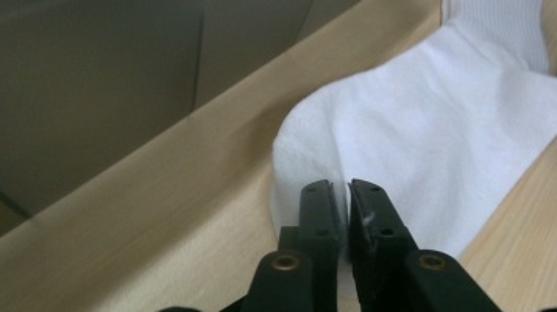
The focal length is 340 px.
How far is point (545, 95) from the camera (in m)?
0.183
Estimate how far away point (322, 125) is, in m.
0.123
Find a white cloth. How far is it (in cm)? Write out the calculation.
Location: (434, 127)
Endpoints: (375, 68), (486, 219)
Apparent size = sqrt((486 - 375)^2 + (219 - 68)^2) = 187 px
Actual size: about 8.7 cm
Distance = focal length * actual size / apparent size = 340 * 8.7 / 187 = 15.8 cm
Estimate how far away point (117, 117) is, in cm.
9.1
